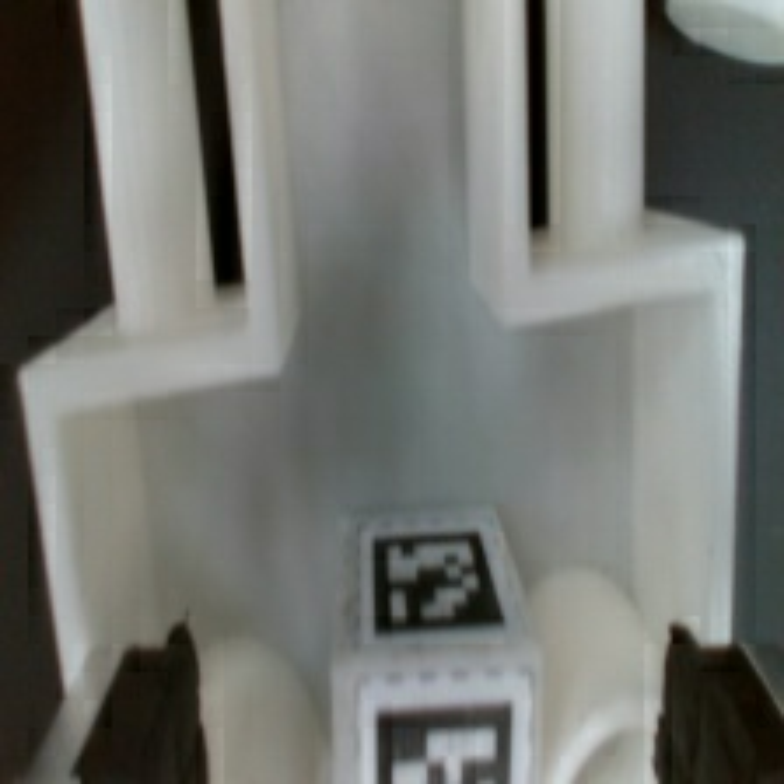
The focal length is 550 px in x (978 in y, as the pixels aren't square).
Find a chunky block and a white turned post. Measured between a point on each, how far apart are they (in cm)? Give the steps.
Chunky block: at (435, 656), depth: about 8.1 cm
White turned post: at (141, 68), depth: about 8.3 cm
Offset in the image plane: about 6.6 cm
Depth offset = 8.3 - 8.1 = 0.2 cm
Straight-line distance = sqrt(offset in the image plane^2 + depth offset^2) = sqrt(6.6^2 + 0.2^2) = 6.6 cm
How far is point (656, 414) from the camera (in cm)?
9.9
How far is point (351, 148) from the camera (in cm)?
9.9
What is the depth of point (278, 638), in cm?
11.0
